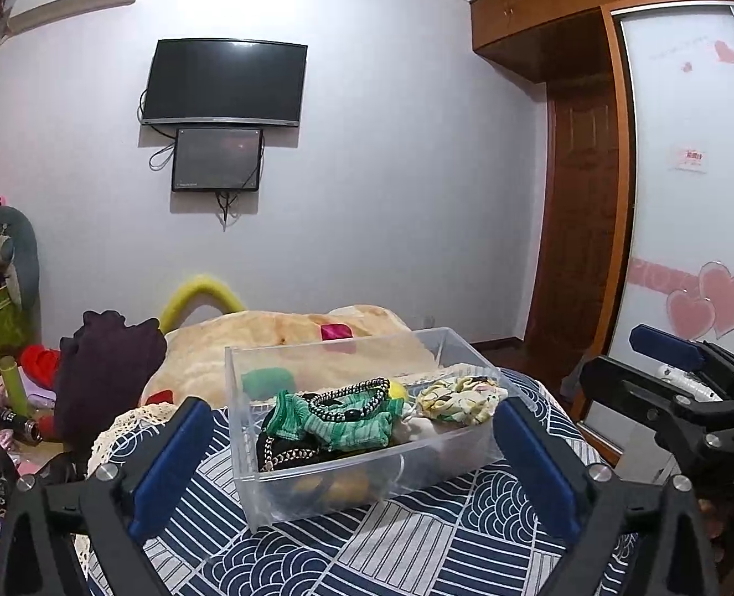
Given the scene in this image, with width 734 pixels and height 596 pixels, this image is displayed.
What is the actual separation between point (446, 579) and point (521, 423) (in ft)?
0.64

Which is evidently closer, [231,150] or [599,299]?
[231,150]

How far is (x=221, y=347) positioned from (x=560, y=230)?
7.066ft

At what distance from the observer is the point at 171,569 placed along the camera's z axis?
153 mm

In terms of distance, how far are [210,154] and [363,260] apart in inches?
36.74

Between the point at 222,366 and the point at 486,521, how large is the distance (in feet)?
1.87

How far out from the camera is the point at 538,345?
221.3 centimetres

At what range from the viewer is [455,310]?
6.987ft

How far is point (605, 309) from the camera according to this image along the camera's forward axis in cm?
115.2

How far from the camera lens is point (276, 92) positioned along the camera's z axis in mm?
1304

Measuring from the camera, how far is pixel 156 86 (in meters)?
1.07

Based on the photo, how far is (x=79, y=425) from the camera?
18.85 inches

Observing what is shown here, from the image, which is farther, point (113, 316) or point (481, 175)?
point (481, 175)

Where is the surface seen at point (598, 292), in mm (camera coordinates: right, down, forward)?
(1410, -40, 1731)

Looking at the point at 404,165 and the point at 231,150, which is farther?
the point at 404,165

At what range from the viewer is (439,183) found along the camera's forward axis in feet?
6.00

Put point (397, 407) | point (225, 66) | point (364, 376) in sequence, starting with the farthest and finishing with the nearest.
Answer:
point (225, 66) → point (364, 376) → point (397, 407)

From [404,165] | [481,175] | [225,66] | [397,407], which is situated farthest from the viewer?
[481,175]

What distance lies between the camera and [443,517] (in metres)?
0.23

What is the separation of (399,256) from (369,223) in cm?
26.0

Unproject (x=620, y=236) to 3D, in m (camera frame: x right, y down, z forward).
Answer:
(1.013, -0.251, 1.065)

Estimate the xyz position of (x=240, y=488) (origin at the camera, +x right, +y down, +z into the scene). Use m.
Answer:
(-0.079, 0.120, 0.180)

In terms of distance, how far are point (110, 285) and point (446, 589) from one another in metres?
1.69
